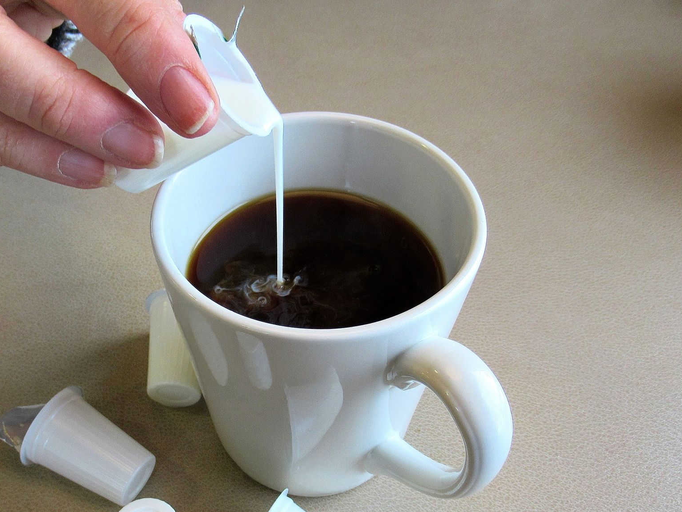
Looking at the mug handle and the dark brown liquid, the camera sits closer to the mug handle.
In the real scene, the mug handle at (x=463, y=408) and the dark brown liquid at (x=317, y=261) are separated by 3.4 inches, point to point.
Looking through the camera, the plastic creamer cup at (x=232, y=107) is about 10.0 inches away.
Between the creamer cup lying on its side at (x=77, y=444) and the mug rim, the one lying at greater depth is the creamer cup lying on its side.
The camera is separated from the point at (x=563, y=342) by 13.8 inches.
The depth of the point at (x=491, y=442) is 9.5 inches.
distance from the point at (x=491, y=442) to the mug rim at (x=333, y=332) is roughly 1.9 inches
